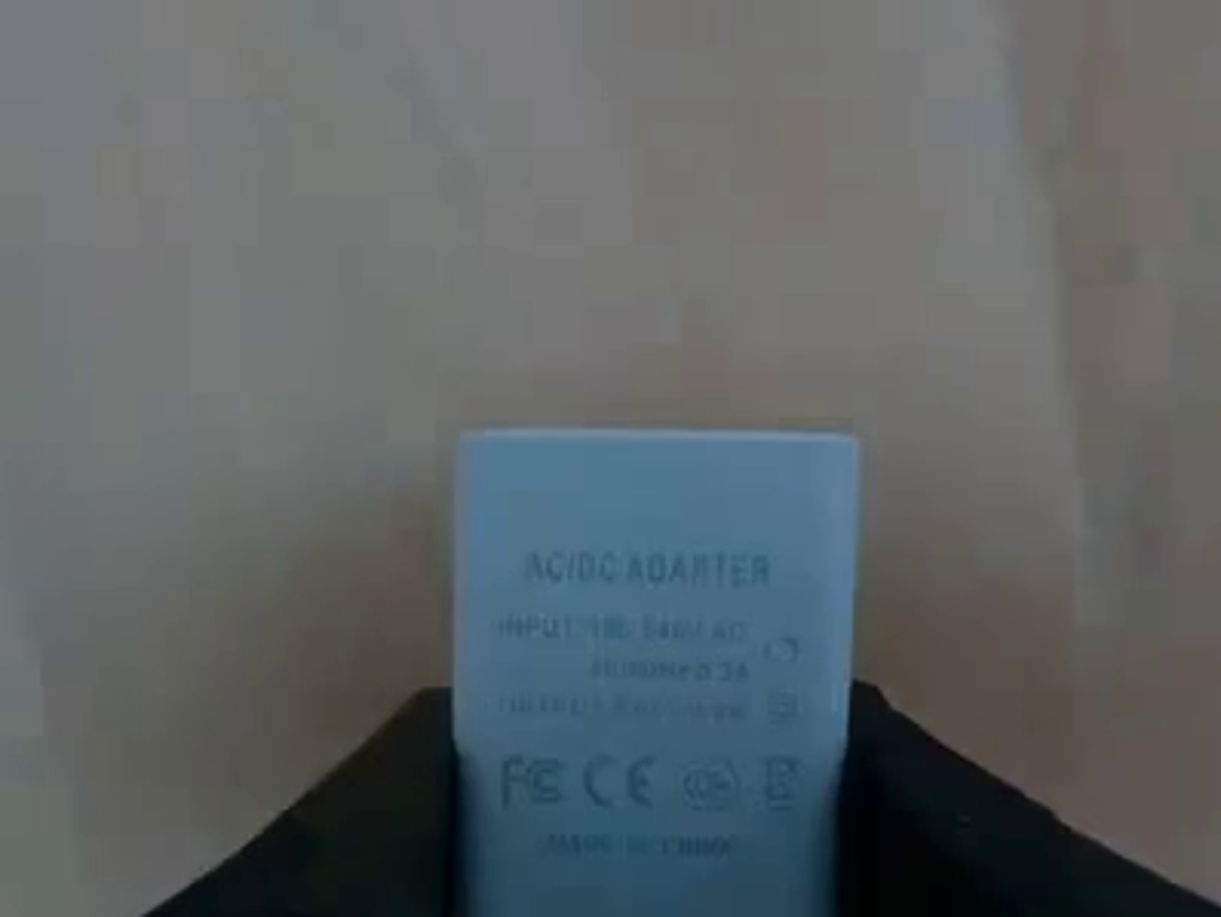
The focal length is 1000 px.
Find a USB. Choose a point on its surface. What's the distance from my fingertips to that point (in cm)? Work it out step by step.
Where the fingertips would meet: at (641, 723), depth ≈ 10.9 cm
USB: at (651, 587), depth ≈ 8.6 cm
Ahead = object depth - fingertip depth = 8.6 - 10.9 = -2.3 cm
Right of the fingertips ≈ -0.1 cm
Down from the fingertips ≈ -1.6 cm
Straight-line distance = √(ahead² + right² + down²) = √((-2.3)² + (-0.1)² + (-1.6)²) = 2.8 cm
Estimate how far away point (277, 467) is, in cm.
11.8
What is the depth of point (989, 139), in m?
0.11
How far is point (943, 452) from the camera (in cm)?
11.1
